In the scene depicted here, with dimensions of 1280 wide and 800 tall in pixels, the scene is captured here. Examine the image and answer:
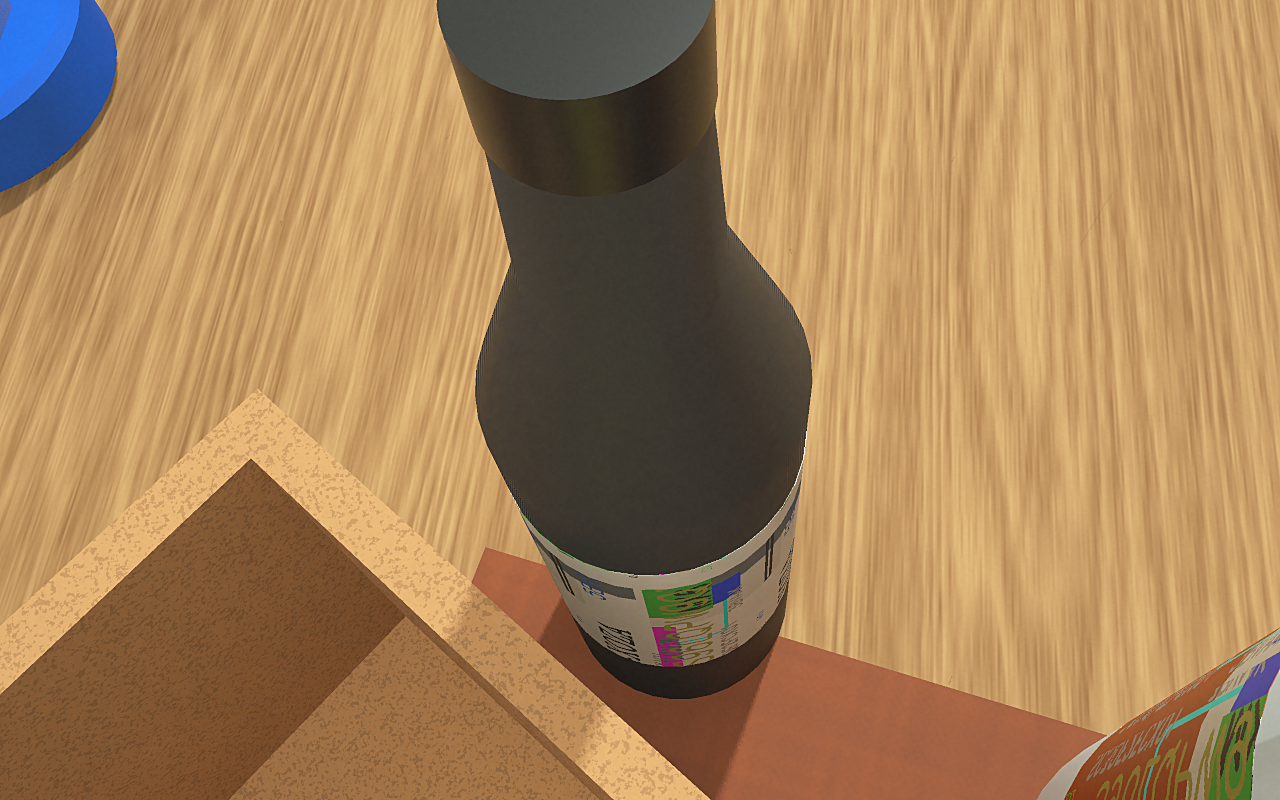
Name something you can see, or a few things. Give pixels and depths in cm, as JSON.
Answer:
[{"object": "bottle", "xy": [633, 337], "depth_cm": 16.6}]

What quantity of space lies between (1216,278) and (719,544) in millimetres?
232

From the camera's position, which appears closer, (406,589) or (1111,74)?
(406,589)

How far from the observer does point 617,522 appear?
19.7cm

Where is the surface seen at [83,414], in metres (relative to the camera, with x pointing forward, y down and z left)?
(0.376, 0.005, 0.175)

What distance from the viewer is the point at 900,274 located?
0.375 m

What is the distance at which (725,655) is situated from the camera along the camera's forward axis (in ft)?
0.948

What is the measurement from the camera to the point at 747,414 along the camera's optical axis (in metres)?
0.189

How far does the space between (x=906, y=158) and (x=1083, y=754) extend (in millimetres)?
197

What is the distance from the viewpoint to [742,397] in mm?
186

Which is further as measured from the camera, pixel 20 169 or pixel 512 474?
pixel 20 169

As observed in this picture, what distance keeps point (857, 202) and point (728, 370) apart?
0.730 feet

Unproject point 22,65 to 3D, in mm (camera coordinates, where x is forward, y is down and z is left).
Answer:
(394, -110, 204)

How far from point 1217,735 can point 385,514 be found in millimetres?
144

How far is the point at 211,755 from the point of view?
0.295 metres

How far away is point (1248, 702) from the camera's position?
0.560ft

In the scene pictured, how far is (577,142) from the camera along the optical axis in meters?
0.128

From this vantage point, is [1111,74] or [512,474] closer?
[512,474]
